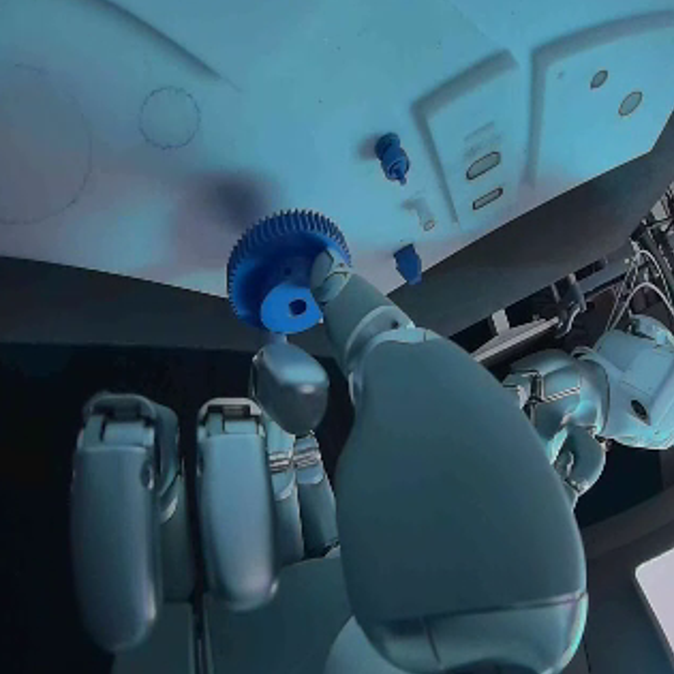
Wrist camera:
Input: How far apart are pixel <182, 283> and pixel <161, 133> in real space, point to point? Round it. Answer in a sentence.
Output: That's roughly 9 cm.
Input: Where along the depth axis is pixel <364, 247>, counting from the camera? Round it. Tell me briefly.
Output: About 22 cm from the camera.
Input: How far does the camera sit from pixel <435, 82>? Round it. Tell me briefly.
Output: Depth: 11 cm.
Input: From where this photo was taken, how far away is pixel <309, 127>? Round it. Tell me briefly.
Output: Around 12 cm.
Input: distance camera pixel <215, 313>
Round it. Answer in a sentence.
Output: The camera is 22 cm from pixel <215, 313>.
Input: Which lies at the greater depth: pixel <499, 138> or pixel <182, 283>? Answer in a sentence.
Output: Pixel <182, 283> is further away.
